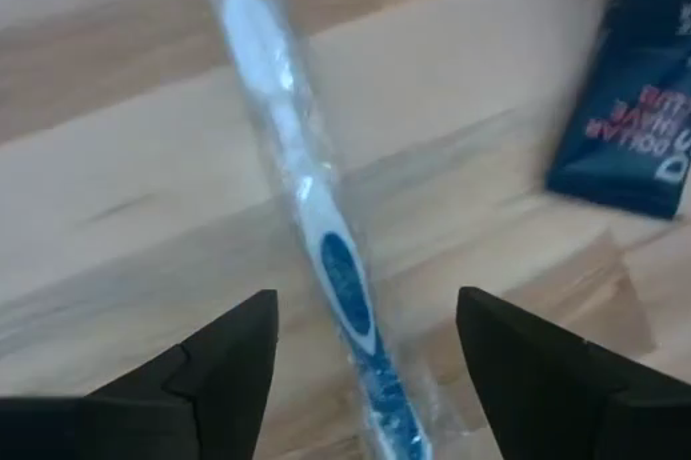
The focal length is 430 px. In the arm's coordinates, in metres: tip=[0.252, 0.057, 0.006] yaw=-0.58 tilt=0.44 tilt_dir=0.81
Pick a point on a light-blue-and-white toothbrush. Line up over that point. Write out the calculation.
Light-blue-and-white toothbrush: at (330, 240)
Spot straight below the gripper: (361, 291)
Error right in the image: about -0.010 m
Error up in the image: about 0.015 m
Image right, in the arm's axes = (cos(yaw), sin(yaw)) = (cos(-0.58), sin(-0.58)) = (0.836, -0.548)
Image up, in the arm's axes = (-sin(yaw), cos(yaw)) = (0.548, 0.836)
Move = error right * image right + error up * image up = -0.010 * (0.836, -0.548) + 0.015 * (0.548, 0.836) = (0.000, 0.018) m
New position = tip + move = (0.252, 0.057) + (0.000, 0.018) = (0.252, 0.075) m
Length of the move = sqrt(0.000^2 + 0.018^2) = 0.018 m
Lined up already (within 0.02 m)? 0.018 < 0.02, so yes
